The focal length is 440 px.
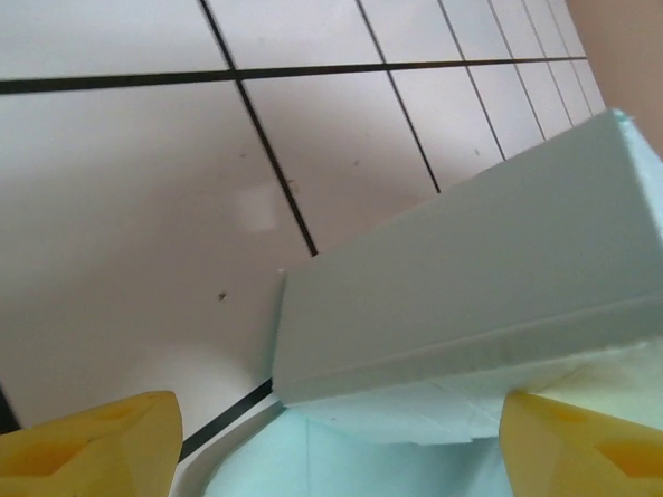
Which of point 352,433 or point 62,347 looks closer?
point 62,347

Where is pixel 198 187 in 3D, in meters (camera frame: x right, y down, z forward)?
(-0.041, -0.019, 0.136)

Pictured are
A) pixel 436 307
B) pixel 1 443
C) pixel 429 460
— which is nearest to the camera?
pixel 1 443

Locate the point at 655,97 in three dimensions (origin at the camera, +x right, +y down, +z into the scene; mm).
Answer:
(440, -205, 594)

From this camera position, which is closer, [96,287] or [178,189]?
[96,287]

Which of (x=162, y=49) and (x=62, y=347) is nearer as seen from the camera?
(x=62, y=347)

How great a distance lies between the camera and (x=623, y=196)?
0.07 m

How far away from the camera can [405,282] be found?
106mm

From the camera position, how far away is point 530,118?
36.3 cm

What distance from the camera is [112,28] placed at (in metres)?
0.13

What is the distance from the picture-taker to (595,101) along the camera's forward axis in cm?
55.0

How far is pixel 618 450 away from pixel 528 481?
0.062 ft

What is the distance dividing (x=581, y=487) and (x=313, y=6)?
0.20 meters

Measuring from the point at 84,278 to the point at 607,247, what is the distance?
0.369 feet

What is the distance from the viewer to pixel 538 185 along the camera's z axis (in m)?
0.09

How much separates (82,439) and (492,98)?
0.32 metres

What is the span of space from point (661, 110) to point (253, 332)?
69.1cm

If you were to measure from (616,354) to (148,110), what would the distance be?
131mm

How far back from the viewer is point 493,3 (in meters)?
0.37

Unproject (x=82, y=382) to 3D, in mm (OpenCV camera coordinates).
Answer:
(-58, 31, 102)

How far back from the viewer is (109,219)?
0.12 meters

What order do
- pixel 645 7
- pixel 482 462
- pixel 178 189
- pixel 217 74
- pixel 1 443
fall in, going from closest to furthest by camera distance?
1. pixel 1 443
2. pixel 178 189
3. pixel 217 74
4. pixel 482 462
5. pixel 645 7

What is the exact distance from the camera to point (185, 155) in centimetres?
13.6
